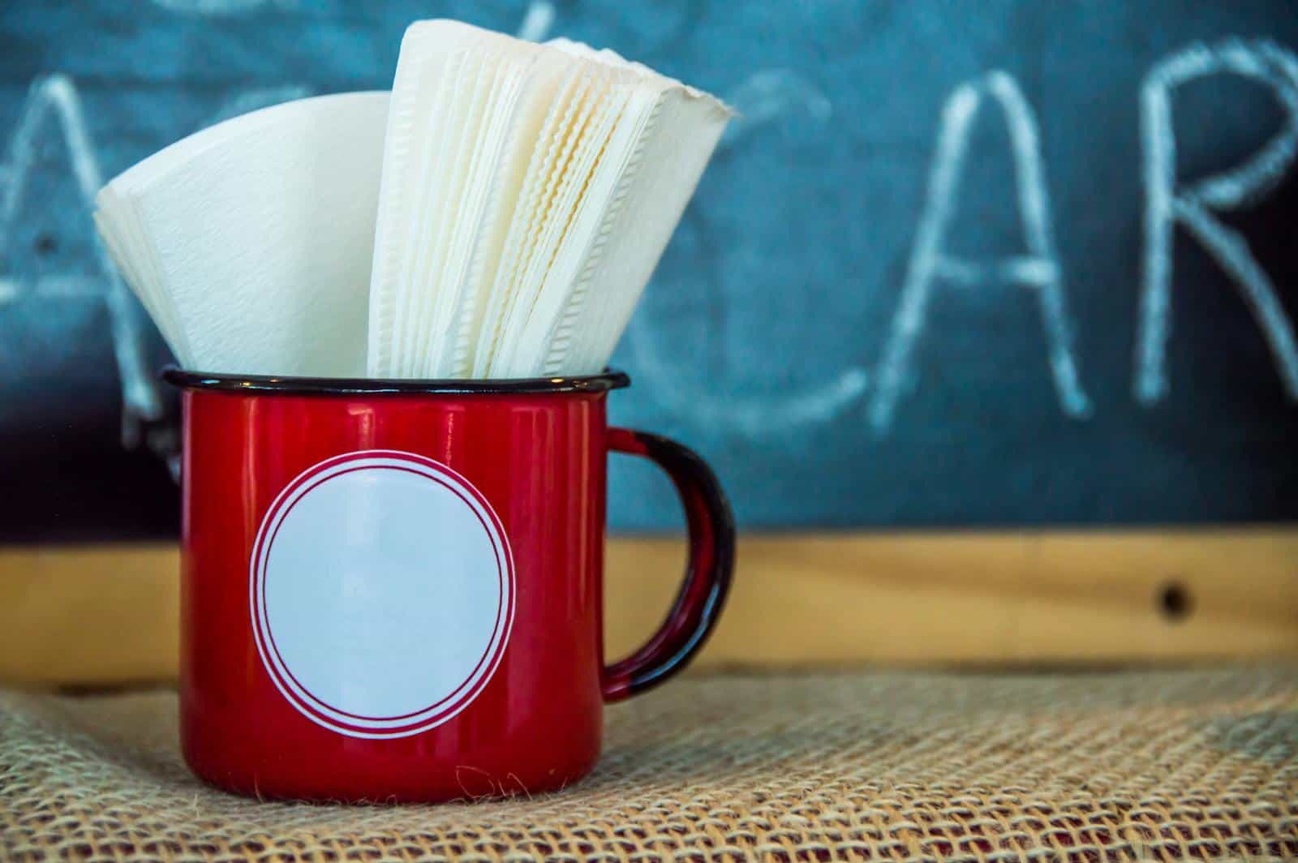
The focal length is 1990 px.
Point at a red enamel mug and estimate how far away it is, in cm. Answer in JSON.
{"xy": [413, 583], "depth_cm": 38.2}
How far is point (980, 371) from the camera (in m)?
0.56
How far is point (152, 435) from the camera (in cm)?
52.2
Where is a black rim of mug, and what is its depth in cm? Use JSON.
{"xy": [395, 386], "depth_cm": 38.1}
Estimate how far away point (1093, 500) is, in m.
0.56
